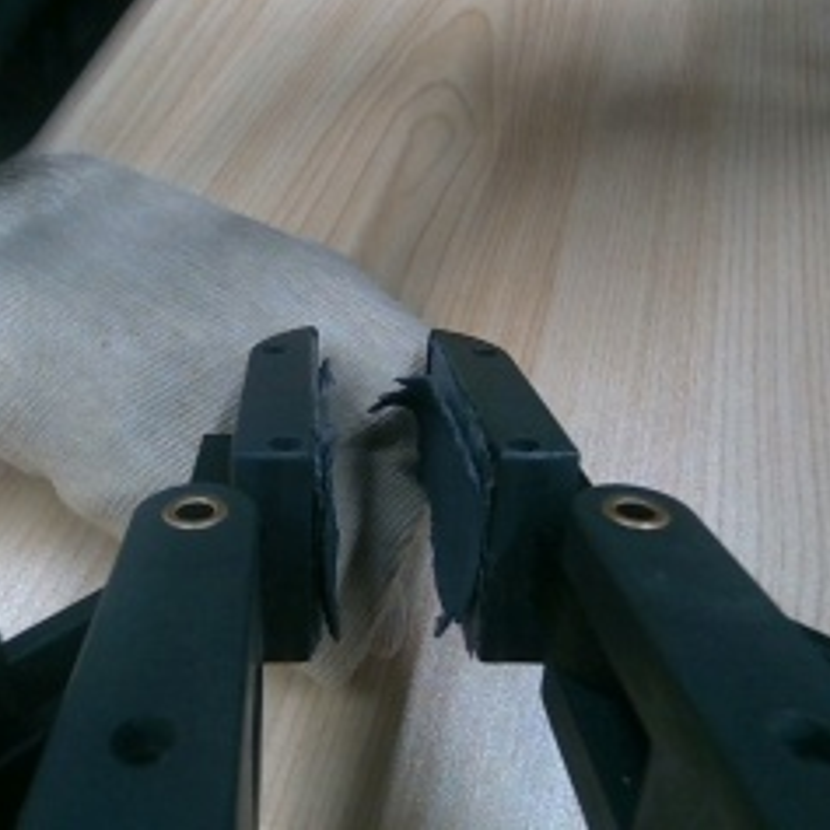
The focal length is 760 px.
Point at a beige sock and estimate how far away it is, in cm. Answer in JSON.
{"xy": [36, 313], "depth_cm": 10.1}
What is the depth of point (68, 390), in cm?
10.0
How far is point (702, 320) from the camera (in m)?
0.150
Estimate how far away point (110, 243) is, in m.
0.109
